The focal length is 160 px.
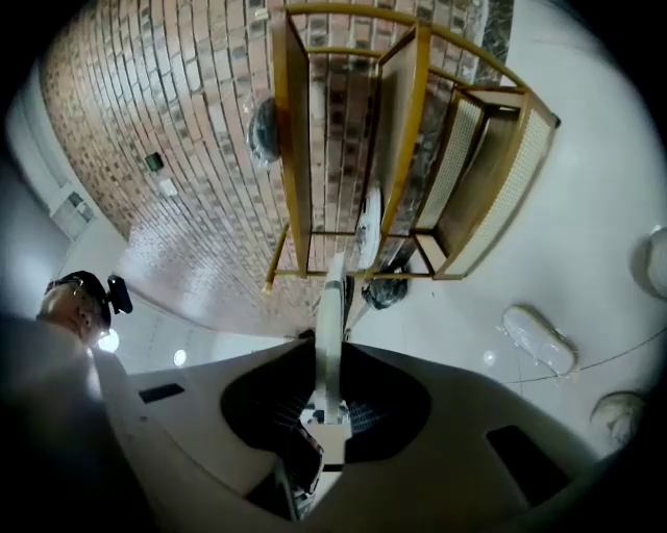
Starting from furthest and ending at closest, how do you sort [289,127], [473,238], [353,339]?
[353,339]
[473,238]
[289,127]

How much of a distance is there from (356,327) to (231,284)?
2.111m

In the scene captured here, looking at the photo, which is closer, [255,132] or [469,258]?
[255,132]

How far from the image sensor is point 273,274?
52.3cm

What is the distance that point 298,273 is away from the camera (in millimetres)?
523

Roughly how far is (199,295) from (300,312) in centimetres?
145.2

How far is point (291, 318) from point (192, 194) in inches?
87.71

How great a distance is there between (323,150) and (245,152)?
0.992ft

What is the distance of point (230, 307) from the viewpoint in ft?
7.000

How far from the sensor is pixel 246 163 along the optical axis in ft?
1.736

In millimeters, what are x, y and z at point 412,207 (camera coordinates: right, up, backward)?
(400, 264, -696)

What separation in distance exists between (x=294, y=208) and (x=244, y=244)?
30.89 inches

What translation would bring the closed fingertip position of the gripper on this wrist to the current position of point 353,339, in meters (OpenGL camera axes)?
(0.470, -1.490, -2.776)

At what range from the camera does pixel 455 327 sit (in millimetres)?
556

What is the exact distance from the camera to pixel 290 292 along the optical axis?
5.082ft

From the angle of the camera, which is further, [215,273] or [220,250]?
[215,273]

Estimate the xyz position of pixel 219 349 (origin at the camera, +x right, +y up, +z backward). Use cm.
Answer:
(-368.5, -292.5, -418.8)

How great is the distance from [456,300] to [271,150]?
2.691 ft

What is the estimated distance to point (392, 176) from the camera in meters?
0.283

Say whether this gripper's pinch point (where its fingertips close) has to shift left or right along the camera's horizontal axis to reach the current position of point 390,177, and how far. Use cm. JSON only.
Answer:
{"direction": "right", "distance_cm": 13.5}

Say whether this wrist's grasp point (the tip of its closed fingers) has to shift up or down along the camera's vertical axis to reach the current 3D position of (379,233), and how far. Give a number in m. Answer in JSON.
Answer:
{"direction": "up", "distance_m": 0.118}

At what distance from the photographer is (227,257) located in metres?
1.059

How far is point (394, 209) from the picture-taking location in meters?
0.311

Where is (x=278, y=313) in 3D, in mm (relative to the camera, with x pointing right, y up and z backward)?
(-779, -794, -2254)

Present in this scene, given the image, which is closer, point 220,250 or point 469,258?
point 469,258

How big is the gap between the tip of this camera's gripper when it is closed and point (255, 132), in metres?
0.267

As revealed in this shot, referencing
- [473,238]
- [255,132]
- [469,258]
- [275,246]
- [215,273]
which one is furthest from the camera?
[215,273]
